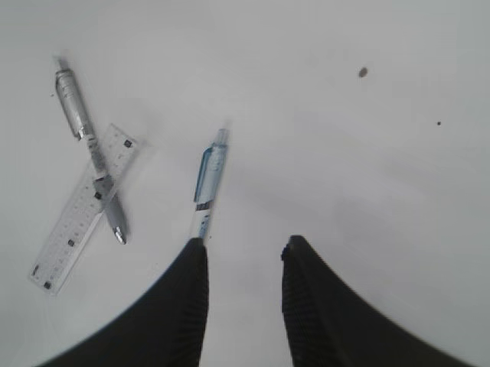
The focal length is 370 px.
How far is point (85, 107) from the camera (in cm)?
29.1
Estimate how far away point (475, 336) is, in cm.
28.5
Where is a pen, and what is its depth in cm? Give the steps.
Pixel: (215, 154)
Edges: (197, 180), (218, 185)
Span in pixels = √((218 - 197)² + (185 - 180)²) = 22 px
Actual span ≈ 1.6 cm
Depth = focal length · actual span / span in pixels = 370 · 1.6 / 22 = 26.9 cm
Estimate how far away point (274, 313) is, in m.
0.303
